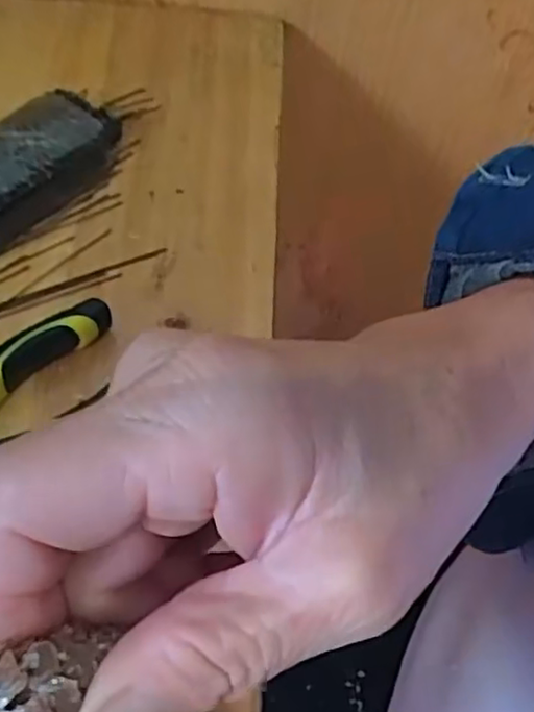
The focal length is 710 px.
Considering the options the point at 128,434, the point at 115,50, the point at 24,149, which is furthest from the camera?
the point at 115,50

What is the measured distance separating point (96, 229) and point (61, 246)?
0.020 meters

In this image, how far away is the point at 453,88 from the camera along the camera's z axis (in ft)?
1.598

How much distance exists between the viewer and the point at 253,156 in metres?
0.377

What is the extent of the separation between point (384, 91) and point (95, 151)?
21.4 centimetres

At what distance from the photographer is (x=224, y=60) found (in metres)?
0.422

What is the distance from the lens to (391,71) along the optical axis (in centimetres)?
48.0

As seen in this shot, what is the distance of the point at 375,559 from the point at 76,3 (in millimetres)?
431

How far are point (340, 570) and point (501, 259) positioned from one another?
14.5 cm

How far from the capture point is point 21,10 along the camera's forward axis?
0.449 metres

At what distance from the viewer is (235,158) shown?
37.5 centimetres

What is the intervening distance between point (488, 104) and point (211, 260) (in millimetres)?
261

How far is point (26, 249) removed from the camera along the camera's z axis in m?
0.318

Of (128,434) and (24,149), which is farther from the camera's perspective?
(24,149)

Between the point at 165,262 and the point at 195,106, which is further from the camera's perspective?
the point at 195,106

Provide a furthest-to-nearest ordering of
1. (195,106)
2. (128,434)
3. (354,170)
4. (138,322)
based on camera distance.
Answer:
(354,170), (195,106), (138,322), (128,434)

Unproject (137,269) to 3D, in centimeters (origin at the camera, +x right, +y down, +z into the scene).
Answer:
(-5.8, -3.7, 32.0)

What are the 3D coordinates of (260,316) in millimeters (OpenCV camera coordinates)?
(-4, -16, 314)

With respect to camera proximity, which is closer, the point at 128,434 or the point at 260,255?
the point at 128,434

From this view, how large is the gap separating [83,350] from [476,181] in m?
0.161

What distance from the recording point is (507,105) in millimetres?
495

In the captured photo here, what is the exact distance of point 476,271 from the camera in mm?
244

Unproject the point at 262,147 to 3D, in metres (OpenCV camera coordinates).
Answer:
(-0.004, -0.103, 0.382)
